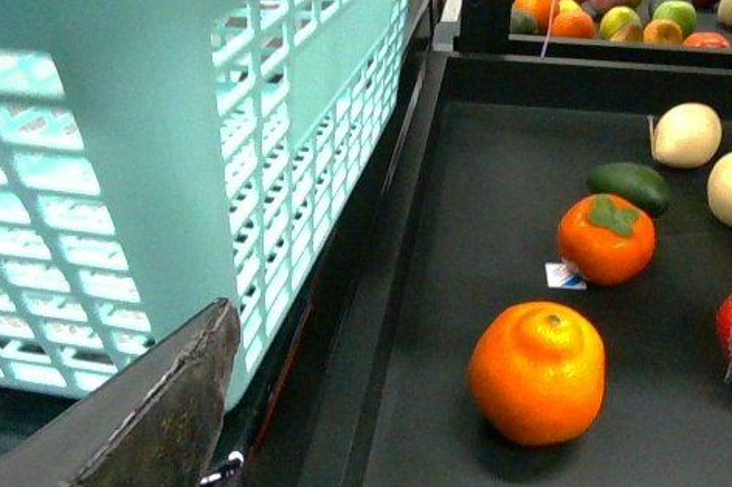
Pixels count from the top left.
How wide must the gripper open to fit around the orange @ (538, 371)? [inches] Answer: About 3.7 inches, judging by the image.
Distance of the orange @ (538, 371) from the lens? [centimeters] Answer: Approximately 40.6 centimeters.
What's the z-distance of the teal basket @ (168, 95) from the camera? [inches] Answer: I'd estimate 6.4 inches.
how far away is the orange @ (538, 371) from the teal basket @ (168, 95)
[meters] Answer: I'd say 0.316 meters.
